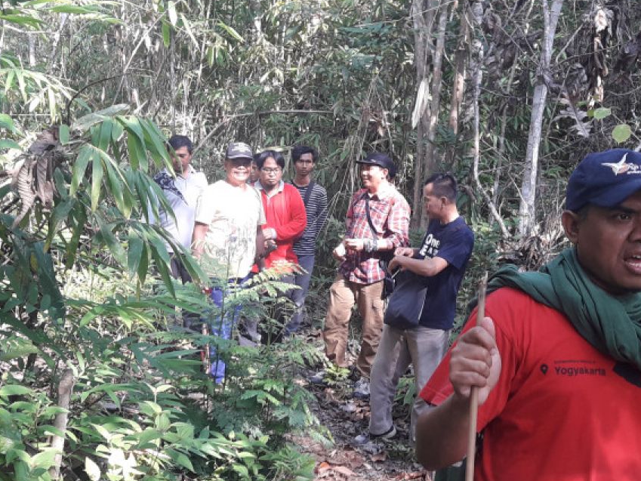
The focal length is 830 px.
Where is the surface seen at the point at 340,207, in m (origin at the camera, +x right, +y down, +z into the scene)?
(0.26, -0.45, 11.16)

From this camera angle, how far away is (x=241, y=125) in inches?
477

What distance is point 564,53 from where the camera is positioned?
7496mm

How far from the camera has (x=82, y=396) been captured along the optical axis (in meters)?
3.93

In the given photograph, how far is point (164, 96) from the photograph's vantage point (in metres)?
12.1

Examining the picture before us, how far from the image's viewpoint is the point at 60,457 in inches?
144

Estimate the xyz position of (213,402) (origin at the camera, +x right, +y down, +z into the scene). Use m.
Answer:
(-0.63, 0.95, 4.94)

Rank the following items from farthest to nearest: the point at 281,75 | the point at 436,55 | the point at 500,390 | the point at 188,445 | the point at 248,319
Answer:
1. the point at 281,75
2. the point at 436,55
3. the point at 248,319
4. the point at 188,445
5. the point at 500,390

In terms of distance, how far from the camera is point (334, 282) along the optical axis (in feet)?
24.8

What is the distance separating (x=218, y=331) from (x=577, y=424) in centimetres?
344

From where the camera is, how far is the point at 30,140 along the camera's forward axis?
6417mm

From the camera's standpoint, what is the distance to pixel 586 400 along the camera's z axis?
1993mm

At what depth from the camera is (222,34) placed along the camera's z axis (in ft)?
38.9

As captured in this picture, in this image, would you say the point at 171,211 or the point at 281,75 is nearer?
the point at 171,211

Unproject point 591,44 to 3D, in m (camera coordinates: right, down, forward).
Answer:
(2.14, -1.54, 6.50)

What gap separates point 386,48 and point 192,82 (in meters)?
3.61

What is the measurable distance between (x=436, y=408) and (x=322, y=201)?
22.1 ft

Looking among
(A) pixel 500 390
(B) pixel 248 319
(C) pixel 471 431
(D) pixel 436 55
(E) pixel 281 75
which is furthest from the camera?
(E) pixel 281 75

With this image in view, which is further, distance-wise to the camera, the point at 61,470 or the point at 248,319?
the point at 248,319

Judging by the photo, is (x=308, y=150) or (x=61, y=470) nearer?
(x=61, y=470)

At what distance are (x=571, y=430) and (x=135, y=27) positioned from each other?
10985mm

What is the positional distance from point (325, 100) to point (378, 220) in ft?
16.4

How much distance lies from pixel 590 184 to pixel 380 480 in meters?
4.09
